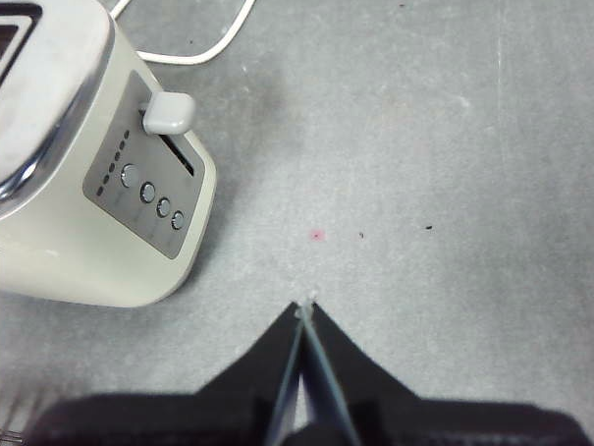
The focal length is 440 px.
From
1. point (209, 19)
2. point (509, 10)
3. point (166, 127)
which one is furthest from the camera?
point (209, 19)

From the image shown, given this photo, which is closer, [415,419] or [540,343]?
[415,419]

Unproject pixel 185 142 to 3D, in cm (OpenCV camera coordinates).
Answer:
(-7.9, -5.7, 31.7)

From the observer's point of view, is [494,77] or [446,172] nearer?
[446,172]

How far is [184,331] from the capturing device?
1.148ft

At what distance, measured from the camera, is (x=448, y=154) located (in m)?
0.366

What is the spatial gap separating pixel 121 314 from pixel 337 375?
0.322 meters

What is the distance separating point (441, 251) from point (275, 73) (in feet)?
0.789

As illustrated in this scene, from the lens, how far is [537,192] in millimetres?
338

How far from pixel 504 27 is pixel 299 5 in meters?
0.206

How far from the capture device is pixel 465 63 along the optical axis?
0.400 meters

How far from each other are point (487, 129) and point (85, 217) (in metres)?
0.310

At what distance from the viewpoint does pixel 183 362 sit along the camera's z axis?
34.0cm

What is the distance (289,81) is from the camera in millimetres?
433

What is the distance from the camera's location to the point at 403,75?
0.409 meters

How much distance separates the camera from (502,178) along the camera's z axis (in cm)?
34.8

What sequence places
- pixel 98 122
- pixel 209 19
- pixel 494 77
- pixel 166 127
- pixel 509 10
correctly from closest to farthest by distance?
pixel 98 122, pixel 166 127, pixel 494 77, pixel 509 10, pixel 209 19

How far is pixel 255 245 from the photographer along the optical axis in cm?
36.7

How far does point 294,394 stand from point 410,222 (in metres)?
0.261

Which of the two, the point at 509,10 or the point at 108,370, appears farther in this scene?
the point at 509,10

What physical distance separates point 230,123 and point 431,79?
0.191m

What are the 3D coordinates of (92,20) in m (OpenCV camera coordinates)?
(-0.110, -0.109, 0.243)

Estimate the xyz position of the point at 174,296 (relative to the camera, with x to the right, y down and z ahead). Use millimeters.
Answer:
(-100, 60, 364)
